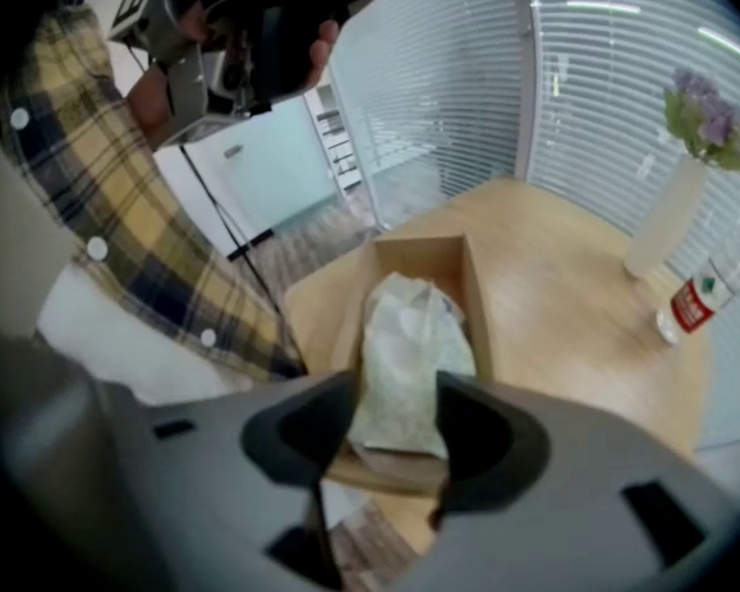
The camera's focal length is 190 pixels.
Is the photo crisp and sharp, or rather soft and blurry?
It is rather soft and blurry.
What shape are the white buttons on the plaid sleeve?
Round
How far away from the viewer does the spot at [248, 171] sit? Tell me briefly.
159.3 centimeters from the camera.
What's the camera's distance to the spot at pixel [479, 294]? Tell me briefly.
It's roughly 14.2 centimeters from the lens.
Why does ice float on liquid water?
Ice floats because it is less dense than liquid water.
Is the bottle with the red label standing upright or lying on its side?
The bottle is standing upright.
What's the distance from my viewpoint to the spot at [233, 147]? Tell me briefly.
Approximately 134.8 centimeters.
